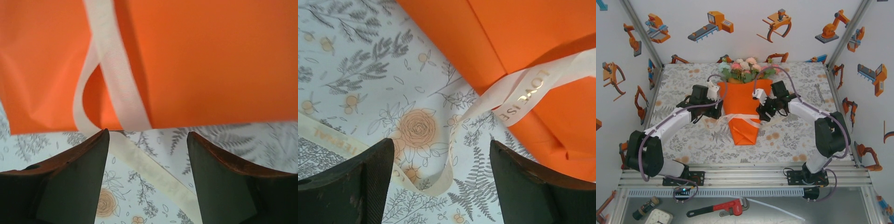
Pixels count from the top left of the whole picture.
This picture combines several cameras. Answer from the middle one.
Give me the range from the camera to the point at <517, 104>.
187 millimetres
Distance from camera to the point at <473, 175>: does it exceed 380 millimetres? Answer yes or no.
No
In this image, which is closer: the point at <449, 174> or the point at <586, 7>?
The point at <586, 7>
